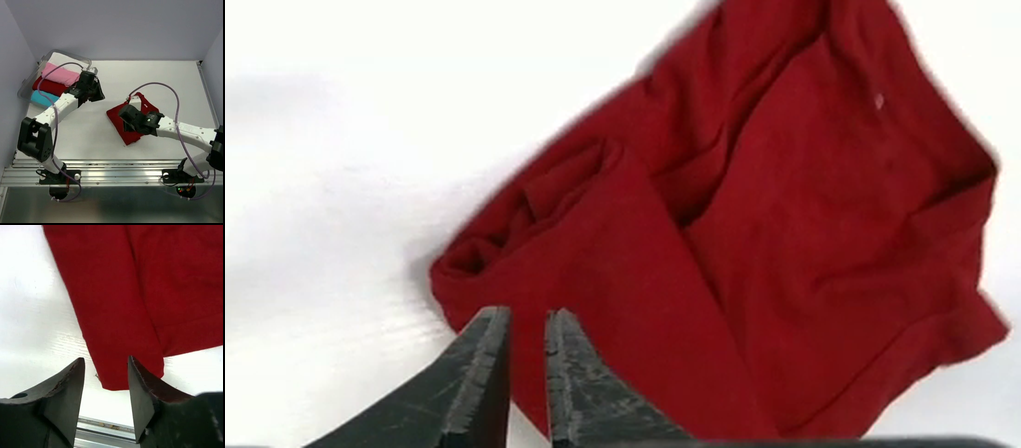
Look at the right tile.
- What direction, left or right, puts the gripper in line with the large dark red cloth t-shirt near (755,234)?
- Right
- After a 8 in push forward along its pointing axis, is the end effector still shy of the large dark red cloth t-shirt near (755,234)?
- No
